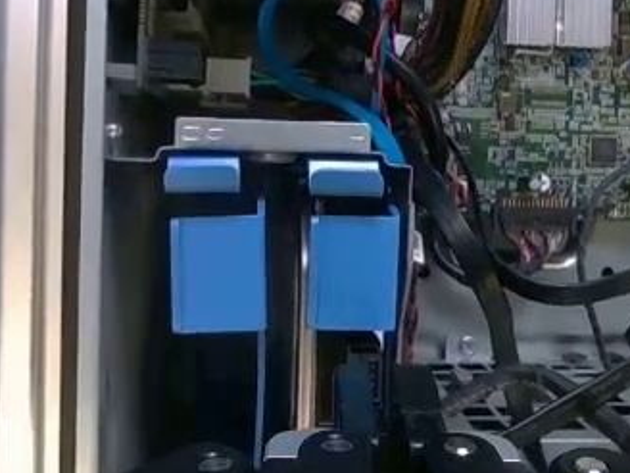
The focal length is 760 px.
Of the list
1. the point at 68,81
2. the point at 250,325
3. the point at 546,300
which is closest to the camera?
the point at 68,81

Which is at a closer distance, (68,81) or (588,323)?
(68,81)

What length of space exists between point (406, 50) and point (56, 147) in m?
0.161

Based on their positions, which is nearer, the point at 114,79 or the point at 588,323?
the point at 114,79

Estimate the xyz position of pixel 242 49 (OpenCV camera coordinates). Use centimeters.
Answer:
(-2.4, -6.2, 24.5)

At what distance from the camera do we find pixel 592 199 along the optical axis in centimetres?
31.2

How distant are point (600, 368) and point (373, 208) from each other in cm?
19.0

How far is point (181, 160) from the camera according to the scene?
168mm

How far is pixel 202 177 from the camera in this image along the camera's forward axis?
16.5cm

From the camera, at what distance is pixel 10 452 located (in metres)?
0.336

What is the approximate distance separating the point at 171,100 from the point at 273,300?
0.193 ft

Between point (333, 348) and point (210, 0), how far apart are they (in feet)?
0.403

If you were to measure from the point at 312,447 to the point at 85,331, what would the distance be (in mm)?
62

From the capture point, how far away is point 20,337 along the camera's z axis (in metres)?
0.331

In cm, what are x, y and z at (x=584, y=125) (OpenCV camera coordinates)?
(11.2, -4.6, 31.1)

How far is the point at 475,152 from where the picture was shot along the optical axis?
1.013 ft

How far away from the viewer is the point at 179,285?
0.171m

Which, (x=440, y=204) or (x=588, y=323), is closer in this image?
(x=440, y=204)

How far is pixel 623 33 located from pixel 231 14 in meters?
0.166

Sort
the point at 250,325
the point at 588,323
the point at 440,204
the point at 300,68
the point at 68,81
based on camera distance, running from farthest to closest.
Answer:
the point at 588,323
the point at 300,68
the point at 440,204
the point at 250,325
the point at 68,81

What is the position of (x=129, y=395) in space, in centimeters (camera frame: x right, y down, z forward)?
(-5.1, 4.3, 21.5)

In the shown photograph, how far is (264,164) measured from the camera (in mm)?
177

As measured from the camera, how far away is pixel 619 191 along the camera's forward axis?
316mm
